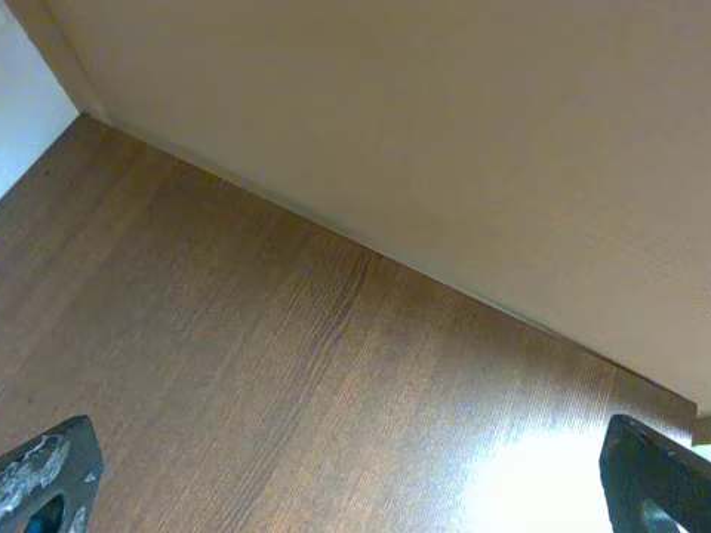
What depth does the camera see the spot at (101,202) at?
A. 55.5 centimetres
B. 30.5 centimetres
A
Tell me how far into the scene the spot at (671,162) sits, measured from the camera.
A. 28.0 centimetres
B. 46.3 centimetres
A
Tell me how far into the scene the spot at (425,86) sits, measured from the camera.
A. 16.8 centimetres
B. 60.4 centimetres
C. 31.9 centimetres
C
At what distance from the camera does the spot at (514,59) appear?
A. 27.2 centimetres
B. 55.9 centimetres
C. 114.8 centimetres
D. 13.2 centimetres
A
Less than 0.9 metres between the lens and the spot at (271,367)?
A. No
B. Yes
B
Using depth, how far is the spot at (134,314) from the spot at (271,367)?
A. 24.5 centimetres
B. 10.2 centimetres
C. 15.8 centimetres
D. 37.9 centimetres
C
